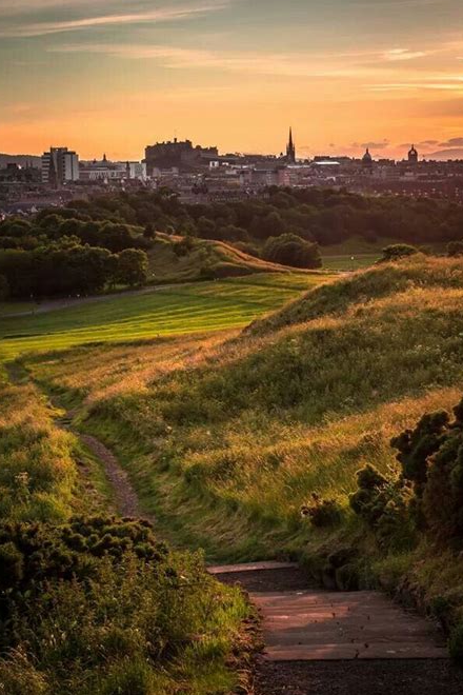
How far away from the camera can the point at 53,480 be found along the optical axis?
21.4m

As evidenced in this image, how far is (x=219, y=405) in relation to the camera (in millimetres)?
29172

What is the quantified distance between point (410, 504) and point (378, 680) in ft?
16.2

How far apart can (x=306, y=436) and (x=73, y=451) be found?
294 inches

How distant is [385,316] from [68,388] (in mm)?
15286

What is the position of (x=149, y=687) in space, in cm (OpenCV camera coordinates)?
(-60, 250, 691)

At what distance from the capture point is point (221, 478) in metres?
20.0

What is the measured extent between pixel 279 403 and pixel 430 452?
1640 centimetres

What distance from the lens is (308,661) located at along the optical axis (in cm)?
781

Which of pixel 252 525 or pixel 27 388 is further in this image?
pixel 27 388

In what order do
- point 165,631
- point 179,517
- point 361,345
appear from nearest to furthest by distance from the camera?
point 165,631
point 179,517
point 361,345

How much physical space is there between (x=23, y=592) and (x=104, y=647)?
1.81 meters

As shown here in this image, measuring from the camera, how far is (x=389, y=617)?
9.16 meters

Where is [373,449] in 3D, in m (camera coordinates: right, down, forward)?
(2.52, 1.81, 16.73)

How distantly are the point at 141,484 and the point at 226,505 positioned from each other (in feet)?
16.5

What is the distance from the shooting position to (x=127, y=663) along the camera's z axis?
7.20 m

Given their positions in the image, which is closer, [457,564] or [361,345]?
[457,564]

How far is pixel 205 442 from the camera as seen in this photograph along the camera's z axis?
2437 cm

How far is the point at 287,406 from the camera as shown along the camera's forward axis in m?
27.9

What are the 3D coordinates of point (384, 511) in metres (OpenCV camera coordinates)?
(2.02, 2.16, 12.37)

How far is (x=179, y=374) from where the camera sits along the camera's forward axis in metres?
34.5

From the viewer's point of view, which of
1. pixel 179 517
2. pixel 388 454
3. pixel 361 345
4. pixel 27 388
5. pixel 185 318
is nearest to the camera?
pixel 388 454

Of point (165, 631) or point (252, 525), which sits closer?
point (165, 631)
